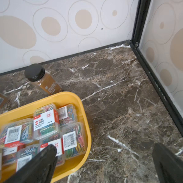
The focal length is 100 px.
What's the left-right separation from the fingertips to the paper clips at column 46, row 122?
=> Left: 5.6 inches.
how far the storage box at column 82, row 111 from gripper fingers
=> Around 5.8 inches.
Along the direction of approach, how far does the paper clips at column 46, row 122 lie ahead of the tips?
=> Around 4.8 inches.
